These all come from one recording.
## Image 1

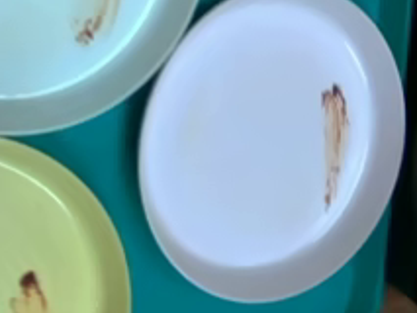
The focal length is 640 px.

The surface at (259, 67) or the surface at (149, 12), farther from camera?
The surface at (259, 67)
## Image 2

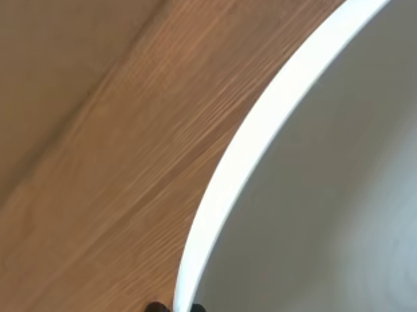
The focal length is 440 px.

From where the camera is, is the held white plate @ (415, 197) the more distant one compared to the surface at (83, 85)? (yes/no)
No
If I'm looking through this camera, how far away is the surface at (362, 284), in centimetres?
12.6 cm
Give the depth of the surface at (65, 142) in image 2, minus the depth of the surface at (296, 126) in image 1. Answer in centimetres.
13.4 cm
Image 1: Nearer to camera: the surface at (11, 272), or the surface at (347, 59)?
The surface at (11, 272)
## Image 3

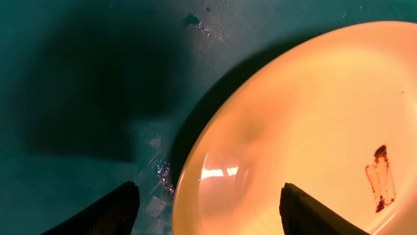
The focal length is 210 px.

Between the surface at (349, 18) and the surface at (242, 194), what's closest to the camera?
The surface at (349, 18)
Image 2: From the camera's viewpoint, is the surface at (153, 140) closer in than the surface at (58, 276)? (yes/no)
Yes
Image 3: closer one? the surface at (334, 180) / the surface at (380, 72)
The surface at (380, 72)
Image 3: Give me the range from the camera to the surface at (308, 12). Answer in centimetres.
10.0 cm
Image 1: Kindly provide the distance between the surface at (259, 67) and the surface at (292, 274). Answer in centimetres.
13.1 cm
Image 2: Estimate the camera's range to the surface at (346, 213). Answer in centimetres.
11.6 cm
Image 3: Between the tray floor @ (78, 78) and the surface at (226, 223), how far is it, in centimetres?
11.4 cm
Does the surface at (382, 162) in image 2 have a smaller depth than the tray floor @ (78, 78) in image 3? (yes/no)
No
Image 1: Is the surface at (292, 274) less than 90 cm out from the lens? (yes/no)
Yes
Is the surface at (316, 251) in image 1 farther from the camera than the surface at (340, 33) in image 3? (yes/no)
Yes
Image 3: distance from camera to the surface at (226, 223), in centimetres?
13.1 cm
